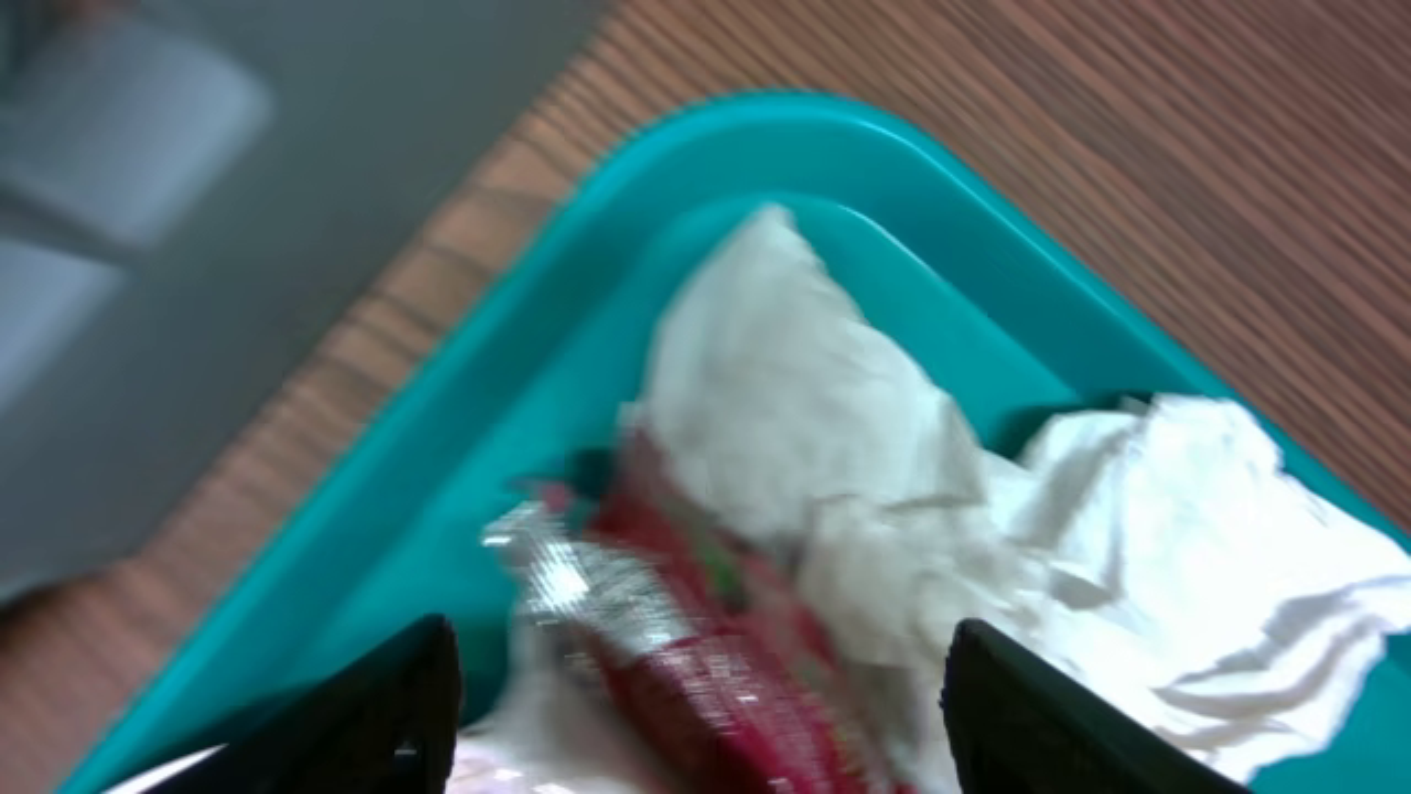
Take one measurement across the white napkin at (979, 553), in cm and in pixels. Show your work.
Actual size ≈ 13.4 cm
Edges: (643, 409), (1348, 712)
Apparent size = √((1348 − 643)² + (712 − 409)²) = 767 px
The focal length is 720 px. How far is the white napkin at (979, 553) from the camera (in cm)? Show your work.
Depth = focal length × actual size ÷ apparent size = 720 × 13.4 ÷ 767 = 12.6 cm
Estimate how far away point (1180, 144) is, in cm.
15.4
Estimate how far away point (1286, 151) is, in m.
0.155
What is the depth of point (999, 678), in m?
0.078
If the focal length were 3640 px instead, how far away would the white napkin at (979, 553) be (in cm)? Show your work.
Depth = focal length × actual size ÷ apparent size = 3640 × 13.4 ÷ 767 = 63.6 cm
